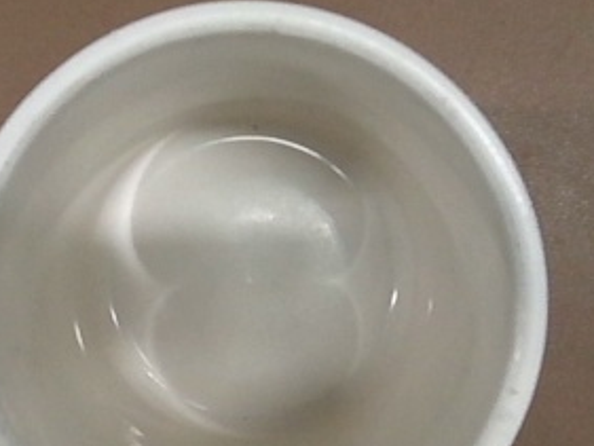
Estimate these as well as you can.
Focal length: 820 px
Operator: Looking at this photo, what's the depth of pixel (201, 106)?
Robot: 18.6cm
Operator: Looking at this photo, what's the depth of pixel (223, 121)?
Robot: 20.5cm
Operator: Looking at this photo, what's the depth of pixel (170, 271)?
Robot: 20.9cm
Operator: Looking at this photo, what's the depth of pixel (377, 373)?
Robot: 20.4cm
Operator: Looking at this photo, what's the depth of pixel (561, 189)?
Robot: 21.3cm
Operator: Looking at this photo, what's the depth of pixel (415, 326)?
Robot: 19.4cm
